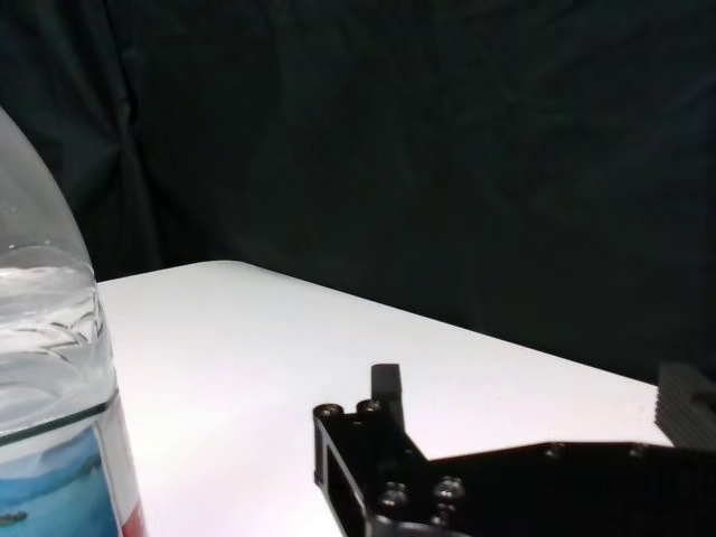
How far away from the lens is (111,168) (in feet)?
2.750

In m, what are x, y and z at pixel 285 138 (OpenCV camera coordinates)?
(-0.079, -0.133, 0.648)

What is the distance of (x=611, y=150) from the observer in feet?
1.361

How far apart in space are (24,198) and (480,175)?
375 millimetres

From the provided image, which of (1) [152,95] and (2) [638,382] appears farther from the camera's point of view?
(1) [152,95]

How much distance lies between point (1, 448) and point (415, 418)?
293 mm

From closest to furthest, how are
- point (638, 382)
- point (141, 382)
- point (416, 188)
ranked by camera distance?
point (638, 382) < point (141, 382) < point (416, 188)

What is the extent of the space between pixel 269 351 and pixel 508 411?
8.32 inches

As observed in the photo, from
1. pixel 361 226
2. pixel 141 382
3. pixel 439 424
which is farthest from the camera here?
pixel 361 226

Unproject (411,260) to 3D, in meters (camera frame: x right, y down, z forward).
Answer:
(0.037, -0.015, 0.583)

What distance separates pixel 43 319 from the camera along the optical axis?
15.2 centimetres

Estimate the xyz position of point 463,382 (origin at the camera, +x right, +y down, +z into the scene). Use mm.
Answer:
(65, 71, 464)

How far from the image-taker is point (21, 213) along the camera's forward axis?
15.2 cm

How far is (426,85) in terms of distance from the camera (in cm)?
49.6

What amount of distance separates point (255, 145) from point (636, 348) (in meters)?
0.416

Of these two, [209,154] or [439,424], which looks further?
[209,154]

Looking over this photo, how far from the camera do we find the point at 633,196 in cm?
41.5

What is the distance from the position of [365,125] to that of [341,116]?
2.9 centimetres

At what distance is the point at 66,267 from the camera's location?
16.0cm

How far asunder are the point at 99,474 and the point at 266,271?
2.100 ft

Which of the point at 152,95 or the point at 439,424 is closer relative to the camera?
the point at 439,424

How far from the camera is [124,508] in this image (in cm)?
17.7

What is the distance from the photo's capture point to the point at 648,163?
1.323 feet
